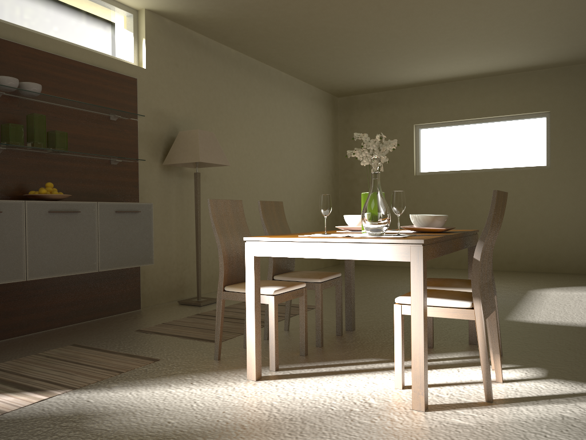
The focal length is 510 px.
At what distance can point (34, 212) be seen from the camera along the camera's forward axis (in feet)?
12.0

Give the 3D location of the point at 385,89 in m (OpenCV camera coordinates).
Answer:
(1.55, -2.20, 8.52)

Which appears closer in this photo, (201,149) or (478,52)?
(201,149)

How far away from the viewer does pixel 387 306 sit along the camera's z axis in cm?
499

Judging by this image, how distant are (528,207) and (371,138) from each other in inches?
109

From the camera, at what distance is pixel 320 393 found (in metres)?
2.59

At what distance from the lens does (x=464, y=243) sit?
10.3 feet

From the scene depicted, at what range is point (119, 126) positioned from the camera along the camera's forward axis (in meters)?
4.76

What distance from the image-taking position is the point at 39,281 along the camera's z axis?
13.3 feet

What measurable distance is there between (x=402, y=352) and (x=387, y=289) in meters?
3.49

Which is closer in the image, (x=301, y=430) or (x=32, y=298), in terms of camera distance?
(x=301, y=430)

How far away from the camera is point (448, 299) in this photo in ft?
8.37

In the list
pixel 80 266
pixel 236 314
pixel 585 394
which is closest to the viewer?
pixel 585 394

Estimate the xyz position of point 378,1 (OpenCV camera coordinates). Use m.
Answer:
(0.84, -2.15, 4.99)

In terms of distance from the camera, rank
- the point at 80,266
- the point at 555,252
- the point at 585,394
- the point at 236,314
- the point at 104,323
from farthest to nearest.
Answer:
the point at 555,252, the point at 236,314, the point at 104,323, the point at 80,266, the point at 585,394

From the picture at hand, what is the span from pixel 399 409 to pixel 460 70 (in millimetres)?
6299

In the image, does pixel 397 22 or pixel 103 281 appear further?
pixel 397 22

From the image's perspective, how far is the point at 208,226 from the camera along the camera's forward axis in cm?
593

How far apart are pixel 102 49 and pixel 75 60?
508mm

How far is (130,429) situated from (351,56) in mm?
5677

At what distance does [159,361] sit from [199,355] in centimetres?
26

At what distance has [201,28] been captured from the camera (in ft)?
18.5

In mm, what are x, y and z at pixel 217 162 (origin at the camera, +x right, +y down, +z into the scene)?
(-776, -582, 5191)
